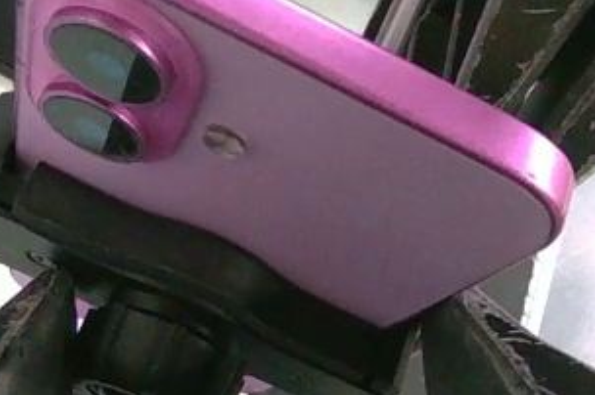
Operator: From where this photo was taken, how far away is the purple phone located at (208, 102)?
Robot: The camera depth at the purple phone located at (208, 102) is 10.1 centimetres.
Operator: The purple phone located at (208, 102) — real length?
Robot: The estimated length of the purple phone located at (208, 102) is 6.9 centimetres.
